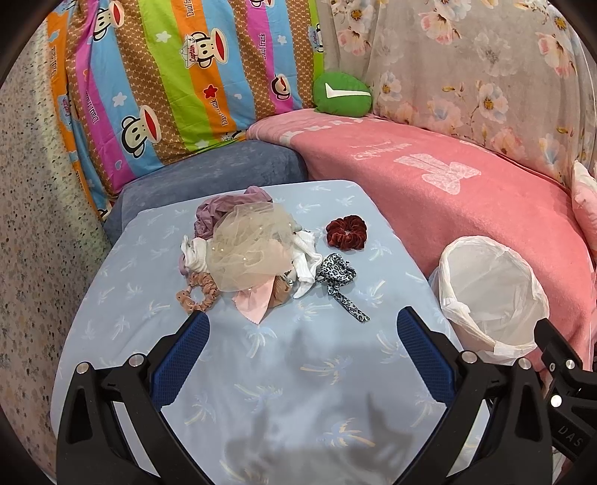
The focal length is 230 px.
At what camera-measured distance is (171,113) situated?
74.9 centimetres

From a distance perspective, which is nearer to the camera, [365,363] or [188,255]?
[365,363]

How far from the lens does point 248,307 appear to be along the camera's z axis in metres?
0.30

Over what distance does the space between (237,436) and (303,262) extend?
248 millimetres

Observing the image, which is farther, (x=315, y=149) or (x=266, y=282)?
(x=315, y=149)

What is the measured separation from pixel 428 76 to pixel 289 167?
831 mm

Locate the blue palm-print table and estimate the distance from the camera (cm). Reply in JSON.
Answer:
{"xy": [283, 373], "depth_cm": 23.4}

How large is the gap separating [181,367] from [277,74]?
50.50 inches

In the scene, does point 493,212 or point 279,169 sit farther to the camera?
point 279,169

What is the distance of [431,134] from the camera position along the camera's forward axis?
2.834ft

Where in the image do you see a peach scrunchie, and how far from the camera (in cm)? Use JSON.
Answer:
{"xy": [196, 296], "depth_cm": 32.7}

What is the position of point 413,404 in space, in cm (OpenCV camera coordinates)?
(12.2, 17.8, 18.6)

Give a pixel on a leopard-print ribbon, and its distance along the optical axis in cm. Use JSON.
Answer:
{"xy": [337, 278], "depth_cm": 29.8}

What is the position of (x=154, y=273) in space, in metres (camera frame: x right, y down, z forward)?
(-0.288, 0.056, 0.372)

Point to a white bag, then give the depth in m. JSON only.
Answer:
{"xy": [489, 294], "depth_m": 0.383}

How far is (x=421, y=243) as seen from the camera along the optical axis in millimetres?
519

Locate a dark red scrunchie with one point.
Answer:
(346,231)

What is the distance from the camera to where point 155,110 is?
27.34 inches

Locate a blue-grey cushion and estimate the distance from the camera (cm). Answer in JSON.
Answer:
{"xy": [216, 164], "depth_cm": 83.5}

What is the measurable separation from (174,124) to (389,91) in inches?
43.21

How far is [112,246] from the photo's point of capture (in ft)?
2.57

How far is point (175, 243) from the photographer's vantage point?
0.44 metres

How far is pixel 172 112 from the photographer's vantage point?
2.467 feet
